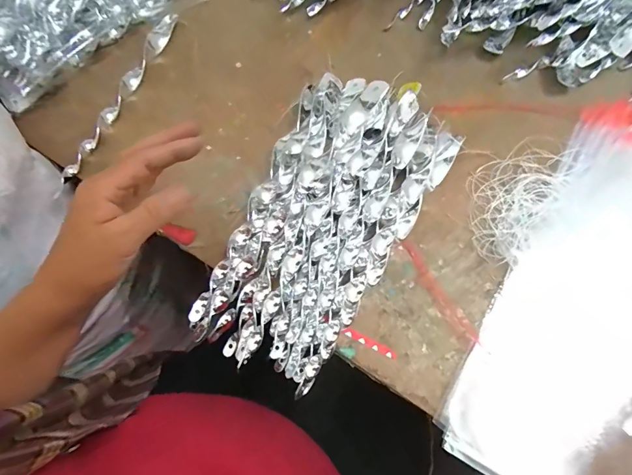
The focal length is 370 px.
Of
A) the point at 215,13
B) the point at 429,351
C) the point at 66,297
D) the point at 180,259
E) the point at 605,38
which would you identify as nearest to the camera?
the point at 66,297

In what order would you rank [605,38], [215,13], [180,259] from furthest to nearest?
[180,259] → [215,13] → [605,38]

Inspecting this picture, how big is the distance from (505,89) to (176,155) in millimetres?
383

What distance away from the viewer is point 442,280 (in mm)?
346

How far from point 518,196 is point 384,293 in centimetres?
16.8

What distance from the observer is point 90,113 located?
0.477 meters

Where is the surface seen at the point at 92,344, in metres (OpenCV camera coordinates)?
(-0.355, 0.169, 0.593)

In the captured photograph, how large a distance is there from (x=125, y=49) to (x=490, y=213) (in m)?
0.517

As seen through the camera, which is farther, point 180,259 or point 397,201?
point 180,259

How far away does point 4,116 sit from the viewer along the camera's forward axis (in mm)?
404

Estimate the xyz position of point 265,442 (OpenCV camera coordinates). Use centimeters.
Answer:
(-4.6, 18.6, 34.0)

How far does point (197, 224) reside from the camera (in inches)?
15.21

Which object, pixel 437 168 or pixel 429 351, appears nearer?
pixel 429 351

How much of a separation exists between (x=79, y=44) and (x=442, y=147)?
0.465 m

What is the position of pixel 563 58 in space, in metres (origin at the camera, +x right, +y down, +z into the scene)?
(0.287, -0.208, 0.434)

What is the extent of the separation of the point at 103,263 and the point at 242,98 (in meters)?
0.285

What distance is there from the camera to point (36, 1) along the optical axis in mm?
420

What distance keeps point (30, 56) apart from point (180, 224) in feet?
0.855

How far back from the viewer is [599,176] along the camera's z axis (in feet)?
1.226

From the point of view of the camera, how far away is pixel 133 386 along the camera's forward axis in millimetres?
450

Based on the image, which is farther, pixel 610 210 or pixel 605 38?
pixel 605 38

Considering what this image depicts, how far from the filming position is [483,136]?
41.4cm

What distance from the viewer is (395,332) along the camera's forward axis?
33.0 cm
